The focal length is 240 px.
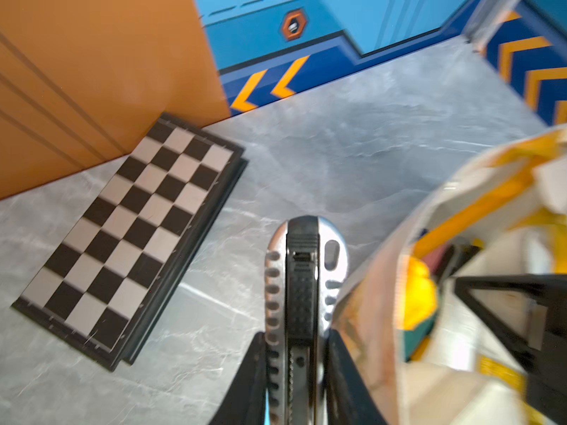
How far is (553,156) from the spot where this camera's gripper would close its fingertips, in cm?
20.2

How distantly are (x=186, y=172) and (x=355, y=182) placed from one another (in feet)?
0.884

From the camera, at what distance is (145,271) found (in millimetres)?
324

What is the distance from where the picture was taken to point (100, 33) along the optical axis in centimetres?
29.3

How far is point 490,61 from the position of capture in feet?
1.711

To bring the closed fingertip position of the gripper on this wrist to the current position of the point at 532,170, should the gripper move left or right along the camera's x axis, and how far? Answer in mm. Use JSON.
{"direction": "right", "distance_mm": 184}

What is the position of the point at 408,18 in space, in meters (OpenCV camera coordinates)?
(0.239, -0.348, 0.434)

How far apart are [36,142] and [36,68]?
12.0cm

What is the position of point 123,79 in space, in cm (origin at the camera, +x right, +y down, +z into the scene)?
(-22.2, -17.5, 34.5)

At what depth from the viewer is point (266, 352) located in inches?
3.17

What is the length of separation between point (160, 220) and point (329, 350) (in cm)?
32.7

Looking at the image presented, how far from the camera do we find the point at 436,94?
1.496ft

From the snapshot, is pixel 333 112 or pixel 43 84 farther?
pixel 333 112

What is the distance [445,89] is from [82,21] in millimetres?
585

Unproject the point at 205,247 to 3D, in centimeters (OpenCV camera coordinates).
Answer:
(-11.7, 4.8, 36.9)

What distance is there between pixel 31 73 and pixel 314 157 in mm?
379

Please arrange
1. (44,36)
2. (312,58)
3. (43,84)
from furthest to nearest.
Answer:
1. (312,58)
2. (43,84)
3. (44,36)

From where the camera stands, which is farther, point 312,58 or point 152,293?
point 312,58

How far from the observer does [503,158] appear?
171mm

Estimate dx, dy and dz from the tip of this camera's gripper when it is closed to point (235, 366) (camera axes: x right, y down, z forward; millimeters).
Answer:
(-68, 138, 221)

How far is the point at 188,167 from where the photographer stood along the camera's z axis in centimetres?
37.1

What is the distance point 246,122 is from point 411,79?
0.347 m

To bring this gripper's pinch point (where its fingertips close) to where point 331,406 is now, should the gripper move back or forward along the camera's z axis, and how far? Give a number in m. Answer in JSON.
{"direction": "back", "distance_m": 0.035}

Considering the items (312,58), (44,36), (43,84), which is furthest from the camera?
(312,58)

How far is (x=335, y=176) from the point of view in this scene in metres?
0.401

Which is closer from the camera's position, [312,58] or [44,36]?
[44,36]

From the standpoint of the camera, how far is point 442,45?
50.0cm
